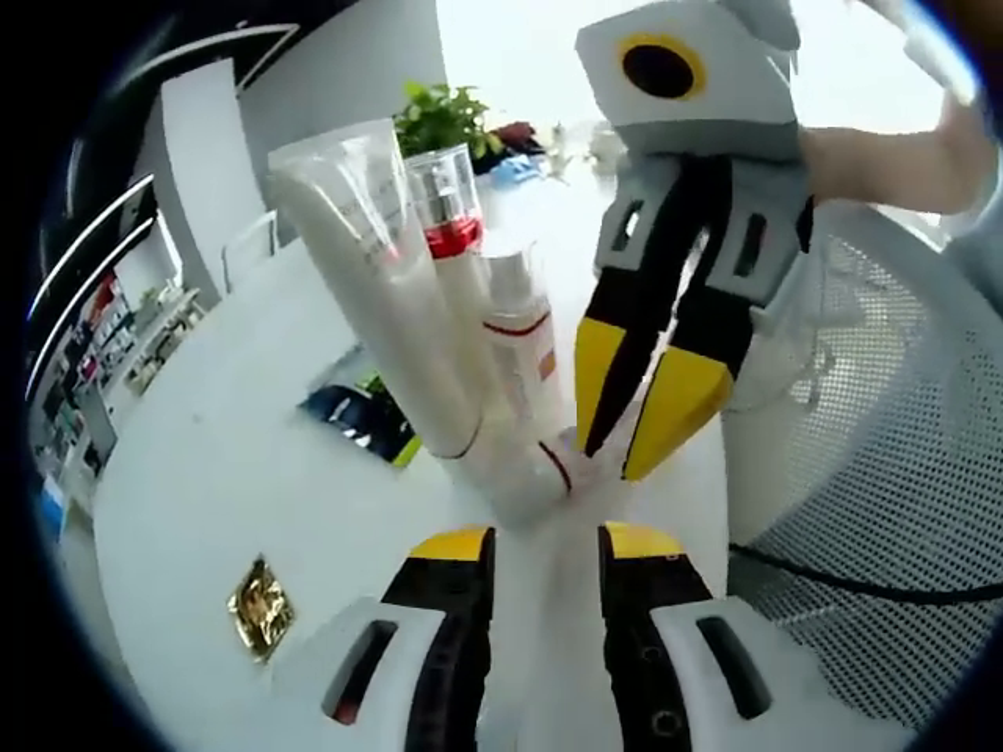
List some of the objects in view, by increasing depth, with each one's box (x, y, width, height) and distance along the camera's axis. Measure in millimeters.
1. white squeeze tube: [270, 119, 211, 340]; 76 mm
2. clear bottle with red band: [406, 144, 96, 265]; 125 mm
3. white bottle: [483, 249, 80, 190]; 145 mm
4. green potted plant: [393, 81, 112, 94]; 654 mm

